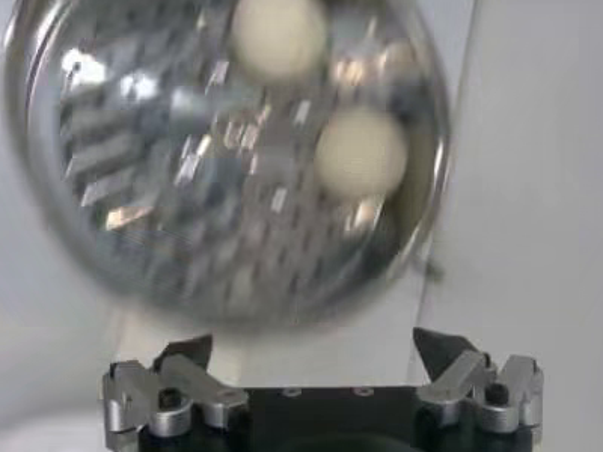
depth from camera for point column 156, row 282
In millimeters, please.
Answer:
Around 347mm.
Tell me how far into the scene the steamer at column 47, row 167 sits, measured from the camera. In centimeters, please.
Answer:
Around 31.7cm.
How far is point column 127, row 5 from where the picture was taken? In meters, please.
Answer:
Around 0.357m.
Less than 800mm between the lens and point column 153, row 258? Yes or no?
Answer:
Yes.
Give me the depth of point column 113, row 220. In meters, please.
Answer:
Around 0.338m.
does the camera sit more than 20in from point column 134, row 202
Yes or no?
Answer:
No.
